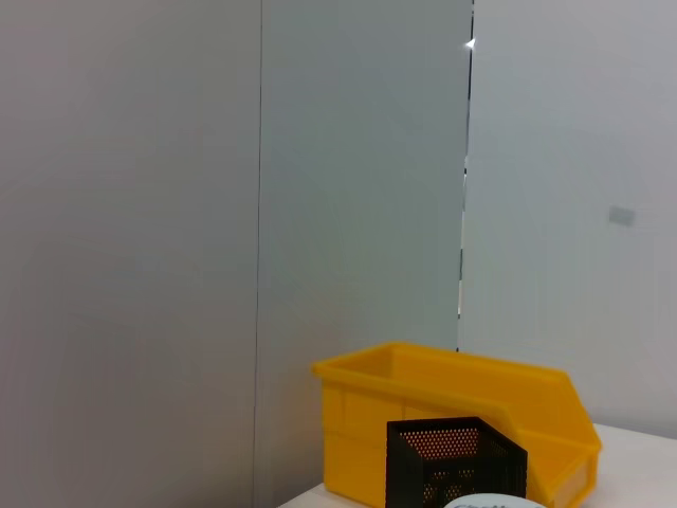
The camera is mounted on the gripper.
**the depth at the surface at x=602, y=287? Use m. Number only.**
0.817

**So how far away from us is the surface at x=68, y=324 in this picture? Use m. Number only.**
0.439

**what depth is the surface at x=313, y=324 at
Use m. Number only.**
0.647

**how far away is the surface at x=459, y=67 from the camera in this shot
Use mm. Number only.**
853

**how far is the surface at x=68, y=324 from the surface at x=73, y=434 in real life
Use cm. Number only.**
7.7

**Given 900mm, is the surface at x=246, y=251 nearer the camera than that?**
yes

